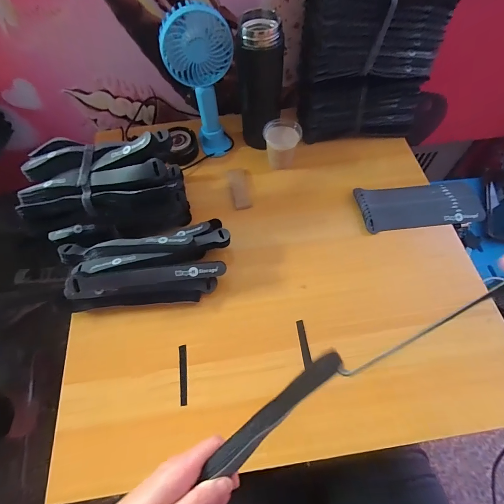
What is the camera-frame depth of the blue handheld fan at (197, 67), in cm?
47.5
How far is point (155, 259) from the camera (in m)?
0.393
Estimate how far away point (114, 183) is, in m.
0.385
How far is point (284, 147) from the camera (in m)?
0.508
